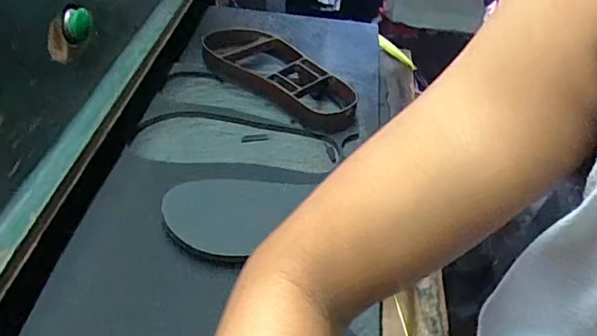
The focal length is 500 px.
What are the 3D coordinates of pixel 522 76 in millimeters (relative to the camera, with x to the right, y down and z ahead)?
(96, -39, 213)

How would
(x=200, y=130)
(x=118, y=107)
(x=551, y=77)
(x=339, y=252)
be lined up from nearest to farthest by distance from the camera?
(x=551, y=77)
(x=339, y=252)
(x=118, y=107)
(x=200, y=130)

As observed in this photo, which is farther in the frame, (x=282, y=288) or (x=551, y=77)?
(x=282, y=288)

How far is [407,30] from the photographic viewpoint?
8.070 feet

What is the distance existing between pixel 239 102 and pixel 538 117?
59.6 centimetres

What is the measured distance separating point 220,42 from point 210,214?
358 millimetres

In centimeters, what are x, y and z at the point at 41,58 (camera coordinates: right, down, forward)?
(-25.3, -10.8, 49.2)

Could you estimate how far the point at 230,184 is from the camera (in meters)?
0.616

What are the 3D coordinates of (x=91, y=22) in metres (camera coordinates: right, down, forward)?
(-0.234, -0.164, 0.563)

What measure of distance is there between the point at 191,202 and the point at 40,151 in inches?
6.63

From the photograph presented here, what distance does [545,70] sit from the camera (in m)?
0.208

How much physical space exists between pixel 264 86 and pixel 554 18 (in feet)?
1.927

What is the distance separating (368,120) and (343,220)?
536mm

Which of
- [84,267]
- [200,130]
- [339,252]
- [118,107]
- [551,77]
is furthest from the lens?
[200,130]

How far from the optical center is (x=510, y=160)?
8.77 inches

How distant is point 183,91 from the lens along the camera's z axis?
30.74 inches

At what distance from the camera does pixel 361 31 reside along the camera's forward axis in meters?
0.992

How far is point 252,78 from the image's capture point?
0.779m

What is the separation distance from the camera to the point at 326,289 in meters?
0.264

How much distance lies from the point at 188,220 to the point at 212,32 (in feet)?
1.247

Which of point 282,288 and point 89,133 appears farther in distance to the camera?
point 89,133

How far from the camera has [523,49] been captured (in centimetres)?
21.4

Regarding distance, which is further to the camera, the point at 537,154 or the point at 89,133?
the point at 89,133
